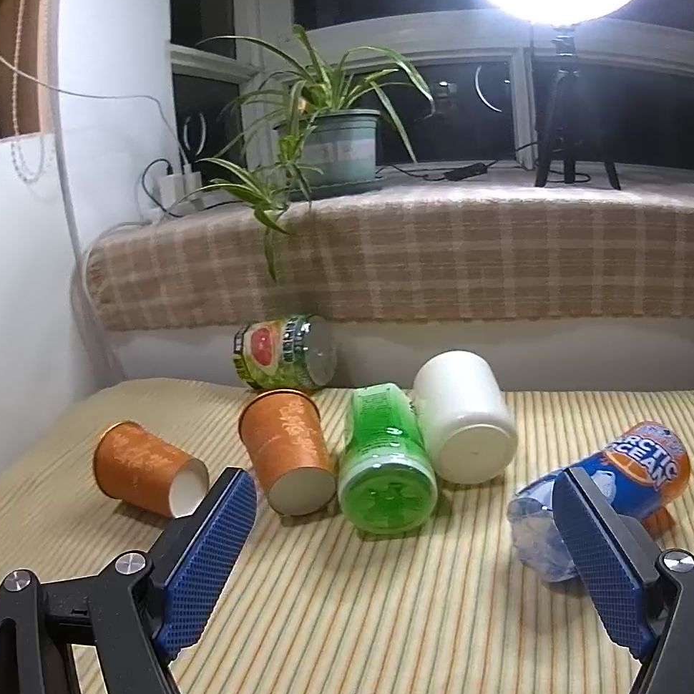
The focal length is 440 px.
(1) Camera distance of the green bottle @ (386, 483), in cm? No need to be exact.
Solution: Close to 27 cm.
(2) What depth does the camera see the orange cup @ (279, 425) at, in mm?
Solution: That's 316 mm.
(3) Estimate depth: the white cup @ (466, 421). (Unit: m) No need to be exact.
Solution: Roughly 0.30 m.
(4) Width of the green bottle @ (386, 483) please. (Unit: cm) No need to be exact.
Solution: 6 cm
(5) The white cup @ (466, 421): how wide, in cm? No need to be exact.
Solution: Around 7 cm across.
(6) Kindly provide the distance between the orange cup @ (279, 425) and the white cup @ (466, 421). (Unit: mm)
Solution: Approximately 138 mm.
